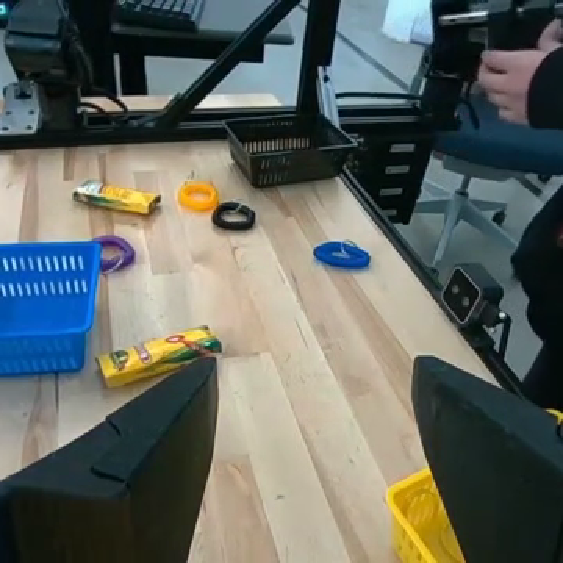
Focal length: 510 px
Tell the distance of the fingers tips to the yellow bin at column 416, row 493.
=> Roughly 0.23m
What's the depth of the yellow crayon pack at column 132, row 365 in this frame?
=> Roughly 0.39m
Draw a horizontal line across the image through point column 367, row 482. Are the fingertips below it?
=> No
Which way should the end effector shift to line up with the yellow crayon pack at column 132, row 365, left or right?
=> Left
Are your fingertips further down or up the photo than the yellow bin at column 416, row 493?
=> Up
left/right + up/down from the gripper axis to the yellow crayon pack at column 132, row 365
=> Left 0.12m / down 0.14m
